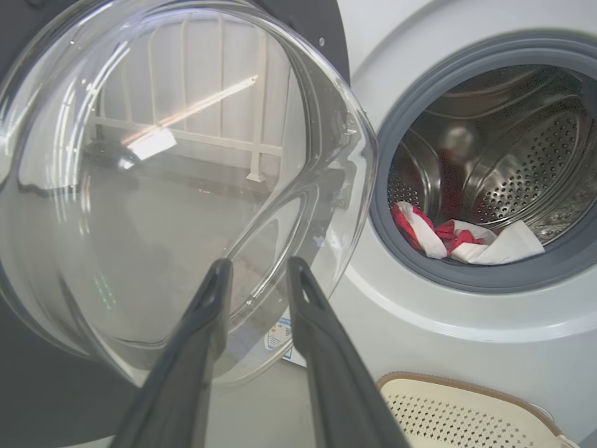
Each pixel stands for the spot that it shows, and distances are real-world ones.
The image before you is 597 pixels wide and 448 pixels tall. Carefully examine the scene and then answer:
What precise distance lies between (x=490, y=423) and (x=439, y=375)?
11.6cm

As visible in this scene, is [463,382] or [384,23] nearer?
[384,23]

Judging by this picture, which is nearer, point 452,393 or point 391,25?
point 391,25

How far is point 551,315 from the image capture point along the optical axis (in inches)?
18.44

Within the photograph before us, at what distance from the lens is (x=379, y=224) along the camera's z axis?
493 mm

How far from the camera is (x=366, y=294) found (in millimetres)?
526

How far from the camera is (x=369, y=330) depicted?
0.552 m

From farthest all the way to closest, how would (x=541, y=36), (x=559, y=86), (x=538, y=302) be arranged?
(x=559, y=86) > (x=538, y=302) > (x=541, y=36)

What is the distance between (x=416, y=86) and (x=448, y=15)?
0.079m

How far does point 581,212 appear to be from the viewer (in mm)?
448

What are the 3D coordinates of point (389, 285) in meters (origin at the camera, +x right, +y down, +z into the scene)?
(0.152, 0.106, 0.527)

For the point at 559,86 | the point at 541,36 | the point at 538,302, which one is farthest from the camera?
the point at 559,86

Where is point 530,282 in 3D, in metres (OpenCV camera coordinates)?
(0.329, 0.085, 0.460)

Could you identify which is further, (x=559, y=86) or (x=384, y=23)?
(x=559, y=86)

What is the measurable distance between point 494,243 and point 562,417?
1.020ft

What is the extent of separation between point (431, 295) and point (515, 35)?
360mm

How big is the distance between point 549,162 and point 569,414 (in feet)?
1.583

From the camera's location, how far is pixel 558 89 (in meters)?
0.638

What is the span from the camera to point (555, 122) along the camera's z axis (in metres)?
0.663

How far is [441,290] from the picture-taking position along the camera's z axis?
1.663 feet

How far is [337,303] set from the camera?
551mm

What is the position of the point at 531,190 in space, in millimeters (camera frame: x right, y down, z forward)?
(509, -73, 720)

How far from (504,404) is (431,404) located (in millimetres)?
111
